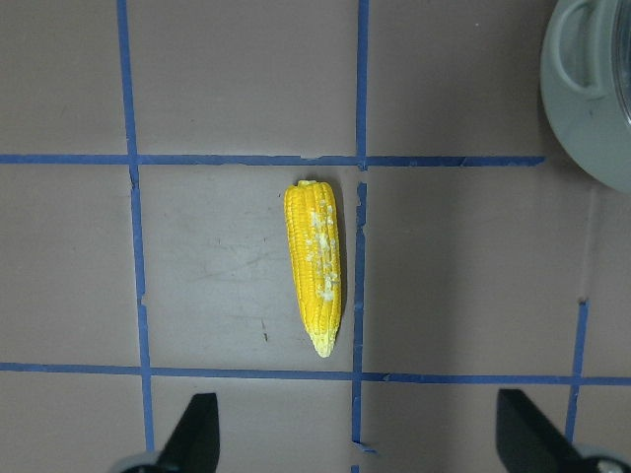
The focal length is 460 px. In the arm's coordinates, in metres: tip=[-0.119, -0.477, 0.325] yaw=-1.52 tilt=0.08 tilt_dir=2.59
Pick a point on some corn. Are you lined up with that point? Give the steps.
Corn: at (310, 201)
Where the gripper would land: (343, 238)
Offset right in the picture ≈ -0.033 m
Offset up in the picture ≈ 0.043 m
Picture right, in the arm's axes = (cos(yaw), sin(yaw)) = (cos(-1.52), sin(-1.52)) = (0.051, -0.999)
Picture up, in the arm's axes = (-sin(yaw), cos(yaw)) = (0.999, 0.051)
Move = offset right × picture right + offset up × picture up = -0.033 × (0.051, -0.999) + 0.043 × (0.999, 0.051) = (0.041, 0.035) m
Target = tip + move = (-0.119, -0.477) + (0.041, 0.035) = (-0.078, -0.442) m
Distance to move = √(0.041² + 0.035²) = 0.054 m
Lined up (within 0.02 m)? 0.054 ≥ 0.02, so no
